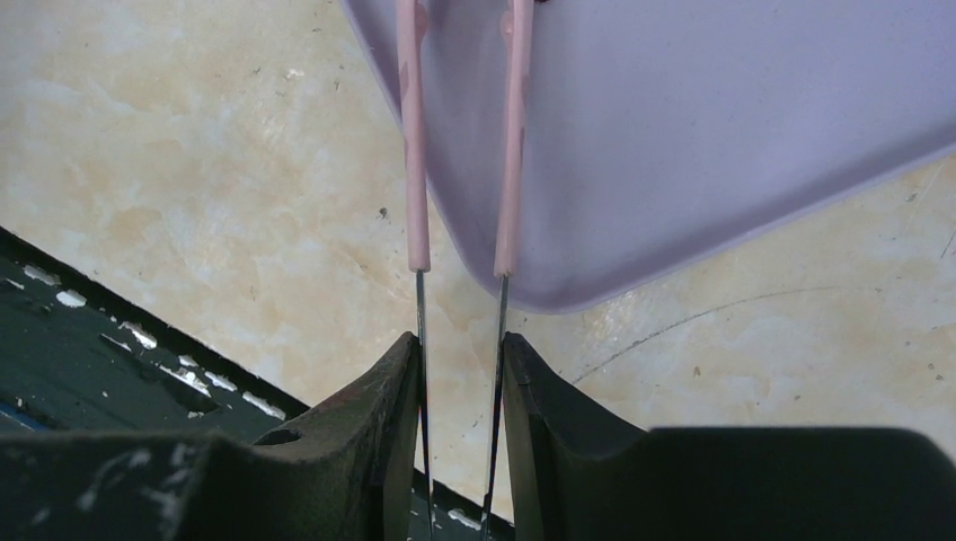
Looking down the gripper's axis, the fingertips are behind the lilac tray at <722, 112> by 7 centimetres.
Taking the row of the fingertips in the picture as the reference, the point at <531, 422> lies below it.
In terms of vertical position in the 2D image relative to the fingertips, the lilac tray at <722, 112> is further up.
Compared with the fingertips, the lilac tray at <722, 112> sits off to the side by 9 centimetres right.
